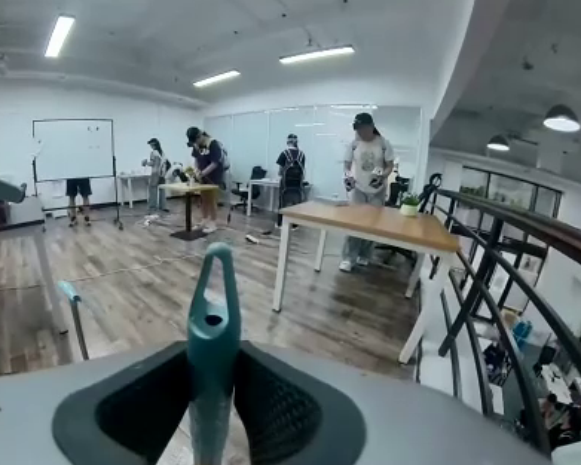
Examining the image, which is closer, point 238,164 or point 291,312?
point 291,312

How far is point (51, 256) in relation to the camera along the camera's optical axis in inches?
62.13

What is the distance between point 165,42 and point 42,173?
3642 mm

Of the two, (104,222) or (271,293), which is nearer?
(271,293)

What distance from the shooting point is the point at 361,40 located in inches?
139.01

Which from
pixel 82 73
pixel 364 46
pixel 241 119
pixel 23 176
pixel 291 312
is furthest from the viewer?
pixel 241 119

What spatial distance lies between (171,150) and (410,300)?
5.72 metres

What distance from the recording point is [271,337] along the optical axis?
134.9 cm

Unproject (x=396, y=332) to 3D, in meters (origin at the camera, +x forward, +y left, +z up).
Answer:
(1.597, -0.795, -0.703)

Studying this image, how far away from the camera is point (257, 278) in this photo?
6.782ft

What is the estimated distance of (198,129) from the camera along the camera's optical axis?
2.65 metres

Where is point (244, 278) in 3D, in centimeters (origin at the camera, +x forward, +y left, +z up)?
(201.9, 41.0, -42.8)

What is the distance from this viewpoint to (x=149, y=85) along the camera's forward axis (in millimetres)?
3684

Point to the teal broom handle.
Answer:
[214,300]

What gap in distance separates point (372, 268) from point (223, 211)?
3.15 metres

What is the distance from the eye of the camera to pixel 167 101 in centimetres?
460.9

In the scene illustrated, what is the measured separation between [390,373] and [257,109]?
5445 millimetres

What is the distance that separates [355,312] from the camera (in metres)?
1.78
